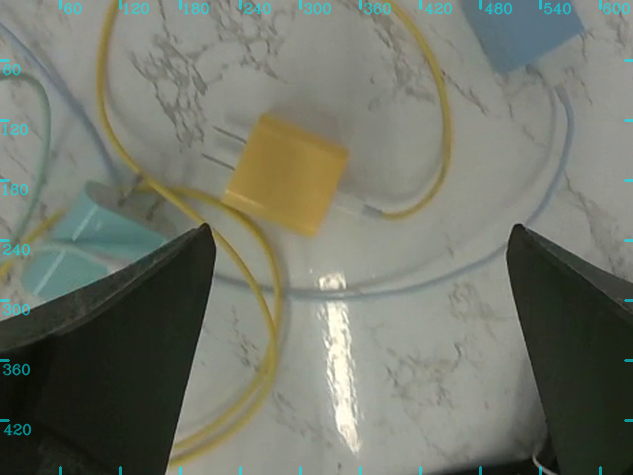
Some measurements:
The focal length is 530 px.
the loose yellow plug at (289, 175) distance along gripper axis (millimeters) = 59
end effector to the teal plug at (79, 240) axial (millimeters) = 30
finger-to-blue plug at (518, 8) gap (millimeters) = 149
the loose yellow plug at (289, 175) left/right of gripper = left
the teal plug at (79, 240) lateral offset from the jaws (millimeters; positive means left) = 109
